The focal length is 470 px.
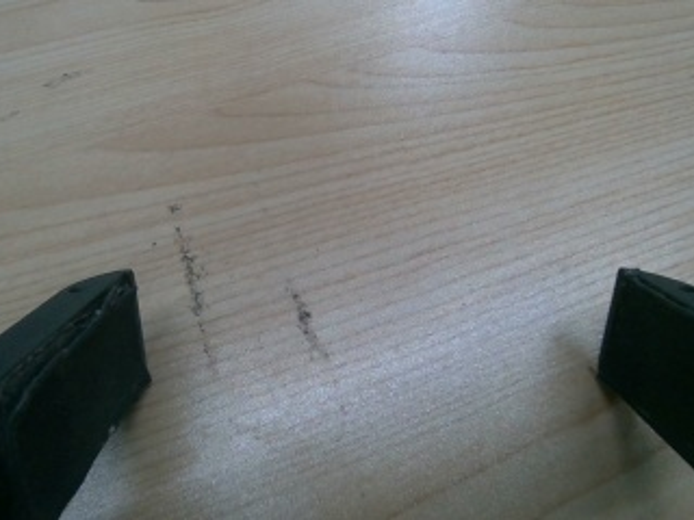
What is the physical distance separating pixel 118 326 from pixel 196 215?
4.4 cm

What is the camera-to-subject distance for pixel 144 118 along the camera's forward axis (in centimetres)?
12.6

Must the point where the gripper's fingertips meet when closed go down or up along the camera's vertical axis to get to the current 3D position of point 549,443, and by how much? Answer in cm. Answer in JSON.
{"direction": "down", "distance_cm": 2.7}

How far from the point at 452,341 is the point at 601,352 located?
3.0 cm

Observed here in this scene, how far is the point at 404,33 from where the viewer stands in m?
0.144

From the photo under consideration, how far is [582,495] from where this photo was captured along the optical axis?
0.088m

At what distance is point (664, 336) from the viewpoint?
0.244 ft

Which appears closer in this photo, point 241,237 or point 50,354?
point 50,354

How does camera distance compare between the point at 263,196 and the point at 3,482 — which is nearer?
the point at 3,482

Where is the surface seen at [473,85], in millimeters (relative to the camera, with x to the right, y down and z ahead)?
(35, -49, 134)

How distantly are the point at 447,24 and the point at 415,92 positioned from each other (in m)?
0.031

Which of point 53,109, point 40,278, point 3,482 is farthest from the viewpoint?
point 53,109

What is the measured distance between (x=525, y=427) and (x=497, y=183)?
0.191ft

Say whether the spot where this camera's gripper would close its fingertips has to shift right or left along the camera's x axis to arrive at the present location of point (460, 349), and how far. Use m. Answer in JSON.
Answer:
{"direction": "right", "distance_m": 0.020}

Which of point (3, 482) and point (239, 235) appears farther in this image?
point (239, 235)

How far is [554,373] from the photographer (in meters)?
0.097

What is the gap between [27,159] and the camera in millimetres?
118

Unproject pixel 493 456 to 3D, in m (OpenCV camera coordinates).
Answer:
(0.027, 0.037, 0.090)

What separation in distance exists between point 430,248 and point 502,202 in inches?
0.88

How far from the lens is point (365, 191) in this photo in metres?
0.117

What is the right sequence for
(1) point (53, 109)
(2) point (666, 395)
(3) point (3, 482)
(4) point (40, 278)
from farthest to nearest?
(1) point (53, 109) → (4) point (40, 278) → (2) point (666, 395) → (3) point (3, 482)

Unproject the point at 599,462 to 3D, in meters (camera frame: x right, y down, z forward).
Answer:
(0.047, 0.038, 0.090)

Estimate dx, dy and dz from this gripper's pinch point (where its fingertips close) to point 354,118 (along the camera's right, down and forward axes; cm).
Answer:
(-0.1, -4.6, 1.4)

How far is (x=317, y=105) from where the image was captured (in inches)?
5.09

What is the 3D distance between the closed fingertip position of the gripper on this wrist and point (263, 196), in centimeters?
3.3

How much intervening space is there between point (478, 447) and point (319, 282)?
0.046 meters

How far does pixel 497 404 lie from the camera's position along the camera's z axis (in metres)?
0.094
